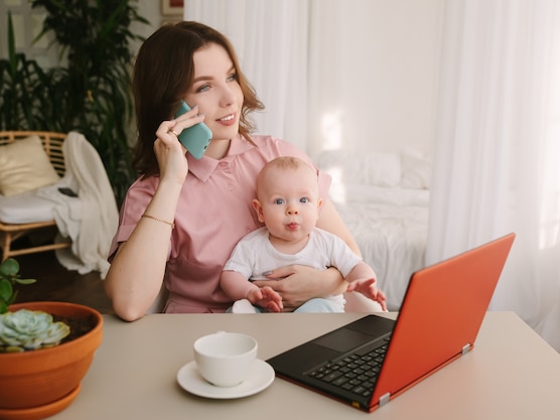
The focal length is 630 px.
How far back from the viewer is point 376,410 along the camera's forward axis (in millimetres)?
864

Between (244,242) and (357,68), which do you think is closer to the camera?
(244,242)

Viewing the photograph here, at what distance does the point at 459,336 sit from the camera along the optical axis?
1019mm

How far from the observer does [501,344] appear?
1115 millimetres

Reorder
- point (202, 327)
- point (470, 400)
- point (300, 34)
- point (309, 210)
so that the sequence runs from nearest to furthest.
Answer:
point (470, 400)
point (202, 327)
point (309, 210)
point (300, 34)

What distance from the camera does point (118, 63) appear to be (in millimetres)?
5386

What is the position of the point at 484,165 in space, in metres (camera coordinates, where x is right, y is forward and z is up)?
(0.89, 2.74, 0.19)

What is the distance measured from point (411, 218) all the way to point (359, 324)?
2.48m

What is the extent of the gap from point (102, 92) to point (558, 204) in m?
3.62

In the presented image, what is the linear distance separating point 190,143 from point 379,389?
0.86m

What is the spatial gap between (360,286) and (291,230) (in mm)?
254

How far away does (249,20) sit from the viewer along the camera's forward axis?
3.01 meters

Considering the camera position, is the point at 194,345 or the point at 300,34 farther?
the point at 300,34

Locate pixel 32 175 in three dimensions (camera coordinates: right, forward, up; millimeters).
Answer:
(-1762, 4501, 244)

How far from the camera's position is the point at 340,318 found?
122 cm

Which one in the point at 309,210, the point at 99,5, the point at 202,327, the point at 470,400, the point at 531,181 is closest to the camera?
the point at 470,400

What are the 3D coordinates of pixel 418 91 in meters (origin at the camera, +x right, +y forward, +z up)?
(1.07, 4.87, 0.92)

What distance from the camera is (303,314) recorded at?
124 cm

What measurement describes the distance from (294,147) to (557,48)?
60.1 inches

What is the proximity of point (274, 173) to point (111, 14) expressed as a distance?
402cm

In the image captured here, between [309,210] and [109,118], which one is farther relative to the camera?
[109,118]

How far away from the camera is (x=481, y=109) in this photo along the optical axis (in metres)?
2.71

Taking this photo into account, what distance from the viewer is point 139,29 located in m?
5.50
